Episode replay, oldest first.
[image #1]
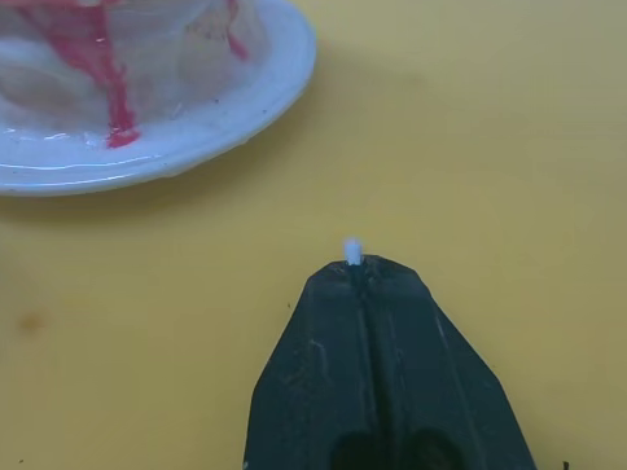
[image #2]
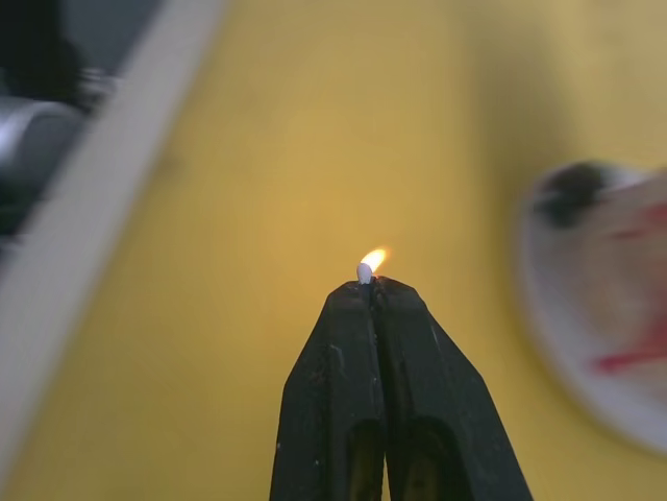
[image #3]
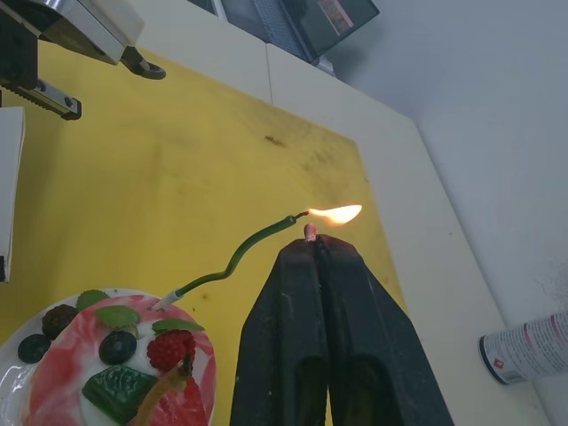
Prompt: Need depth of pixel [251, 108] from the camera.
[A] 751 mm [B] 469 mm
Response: [B] 469 mm

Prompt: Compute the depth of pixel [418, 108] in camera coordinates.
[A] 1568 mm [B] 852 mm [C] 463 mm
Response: [B] 852 mm

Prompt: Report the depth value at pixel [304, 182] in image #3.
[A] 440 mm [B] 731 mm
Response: [A] 440 mm

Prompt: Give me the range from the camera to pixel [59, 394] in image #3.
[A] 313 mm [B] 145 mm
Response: [B] 145 mm

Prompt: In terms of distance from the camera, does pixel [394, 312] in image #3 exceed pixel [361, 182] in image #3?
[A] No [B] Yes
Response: [A] No

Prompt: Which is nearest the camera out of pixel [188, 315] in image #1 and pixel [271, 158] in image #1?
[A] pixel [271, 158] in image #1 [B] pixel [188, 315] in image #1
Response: [B] pixel [188, 315] in image #1

